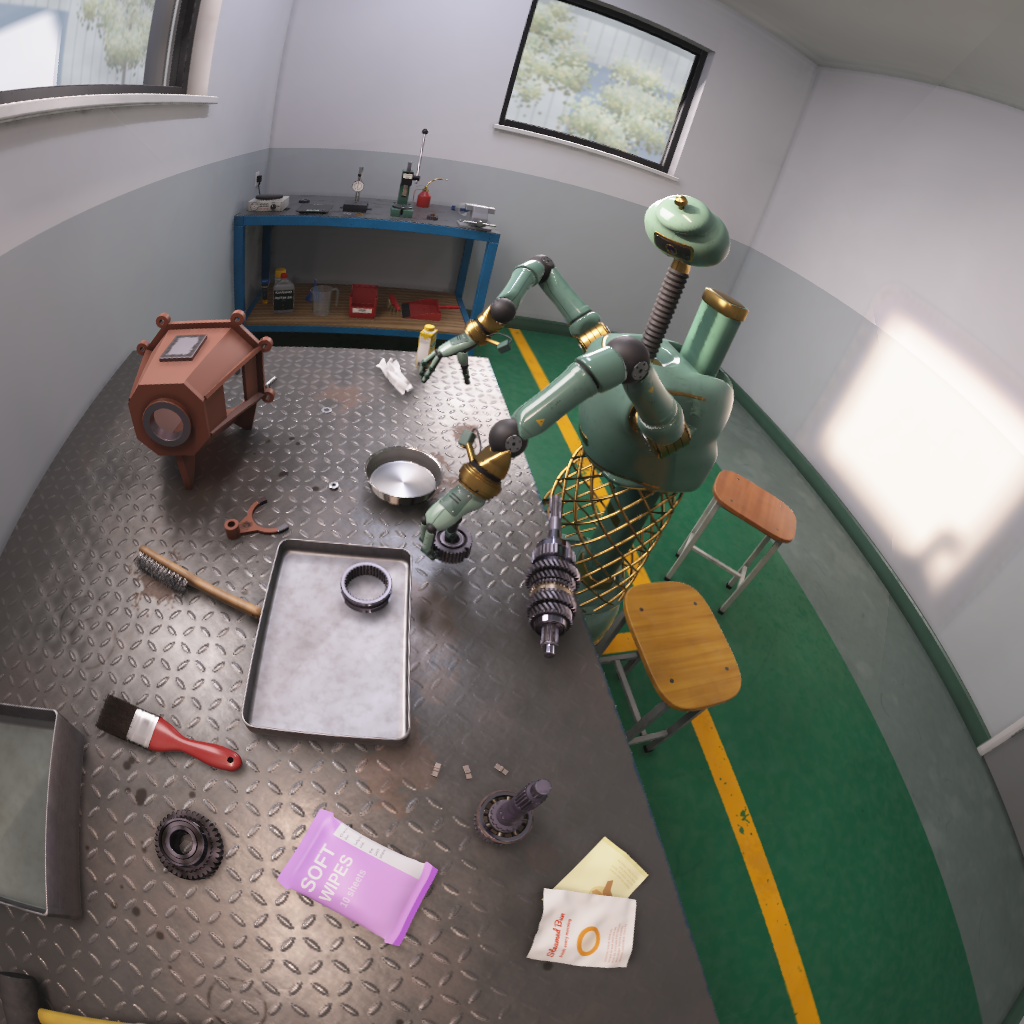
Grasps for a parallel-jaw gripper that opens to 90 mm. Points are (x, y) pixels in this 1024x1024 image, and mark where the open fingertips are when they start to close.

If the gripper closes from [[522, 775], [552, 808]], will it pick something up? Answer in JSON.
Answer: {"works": true}

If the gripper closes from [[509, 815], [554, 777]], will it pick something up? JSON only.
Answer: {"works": true}

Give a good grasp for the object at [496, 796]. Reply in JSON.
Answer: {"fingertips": [[517, 778], [548, 812]]}

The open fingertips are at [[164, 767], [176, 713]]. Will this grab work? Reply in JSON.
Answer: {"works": true}

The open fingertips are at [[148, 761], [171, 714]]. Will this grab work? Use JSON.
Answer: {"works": true}

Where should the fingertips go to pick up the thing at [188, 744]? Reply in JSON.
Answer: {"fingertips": [[160, 762], [176, 716]]}

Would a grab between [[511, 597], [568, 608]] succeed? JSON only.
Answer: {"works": false, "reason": "finger_hits_object"}

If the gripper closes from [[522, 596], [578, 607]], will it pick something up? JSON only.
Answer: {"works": true}

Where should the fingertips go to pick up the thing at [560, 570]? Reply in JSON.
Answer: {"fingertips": [[523, 591], [578, 598]]}

